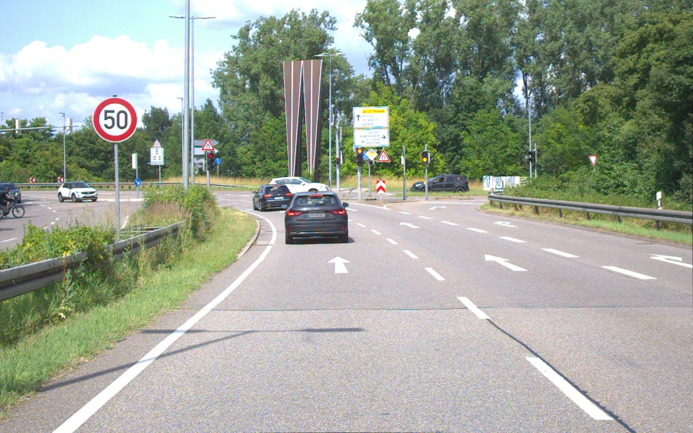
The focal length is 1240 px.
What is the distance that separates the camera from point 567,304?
53.1 feet

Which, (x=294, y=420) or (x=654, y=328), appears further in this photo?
(x=654, y=328)

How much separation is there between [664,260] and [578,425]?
17.6 m

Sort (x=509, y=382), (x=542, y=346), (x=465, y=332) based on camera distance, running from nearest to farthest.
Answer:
(x=509, y=382), (x=542, y=346), (x=465, y=332)

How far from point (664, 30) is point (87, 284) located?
176 feet

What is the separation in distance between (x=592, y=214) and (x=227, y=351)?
116ft

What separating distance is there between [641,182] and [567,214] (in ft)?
10.3

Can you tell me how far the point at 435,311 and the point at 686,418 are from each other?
730cm

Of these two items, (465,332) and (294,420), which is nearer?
(294,420)

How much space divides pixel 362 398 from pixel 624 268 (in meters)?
14.5

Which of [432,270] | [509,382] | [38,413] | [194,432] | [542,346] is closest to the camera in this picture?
[194,432]

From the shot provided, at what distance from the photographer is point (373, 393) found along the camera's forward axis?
9.26 m

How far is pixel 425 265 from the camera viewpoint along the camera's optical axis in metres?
23.8

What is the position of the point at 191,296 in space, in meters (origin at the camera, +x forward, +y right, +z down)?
(16.93, -2.09, 1.15)

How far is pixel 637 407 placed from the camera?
8.75 metres

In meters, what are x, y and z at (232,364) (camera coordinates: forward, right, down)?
(10.79, -0.98, 1.32)

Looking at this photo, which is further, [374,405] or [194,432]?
[374,405]

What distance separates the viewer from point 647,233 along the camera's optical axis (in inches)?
1365

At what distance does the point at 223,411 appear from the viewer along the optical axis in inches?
333

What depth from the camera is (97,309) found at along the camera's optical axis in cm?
1476

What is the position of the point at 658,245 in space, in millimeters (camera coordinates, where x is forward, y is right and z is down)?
(30864, 7836, 834)

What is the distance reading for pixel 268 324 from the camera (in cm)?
1409

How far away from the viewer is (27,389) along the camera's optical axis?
29.4 feet
